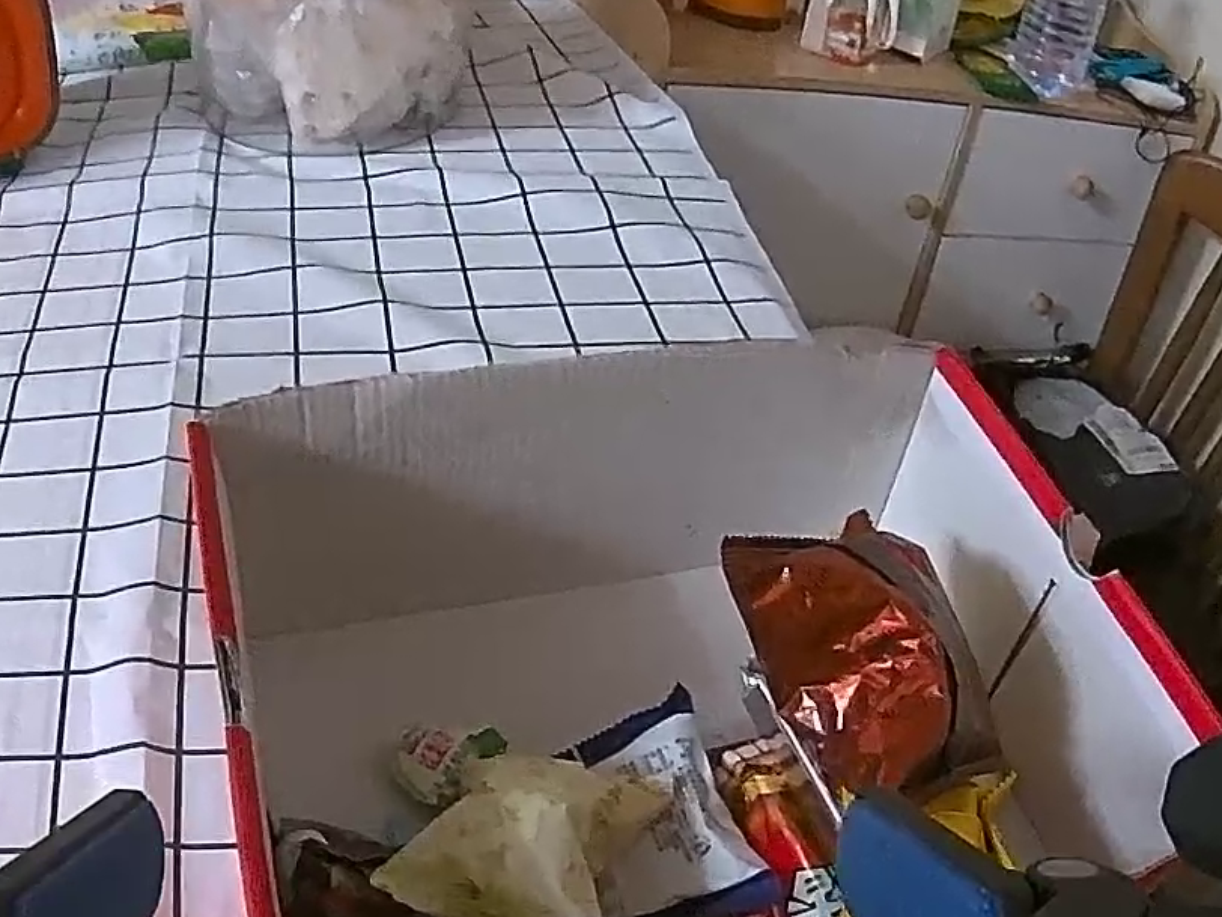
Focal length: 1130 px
1. From the camera's view, which side of the pale green packet at 515,840 faces away from the red packet at 778,812, right or left, so a sideways reach there won't hit the red packet at 778,812?
left
2. Suppose someone mistakenly exchanged the positions of the red packet at 778,812 and the pale green packet at 515,840. Would the pale green packet at 515,840 end up on the right or left of the red packet at 778,812 from this camera's view?
right
3. With x increasing rightward, is the step dx from the image centre to the cabinet at 893,164 positive?
yes
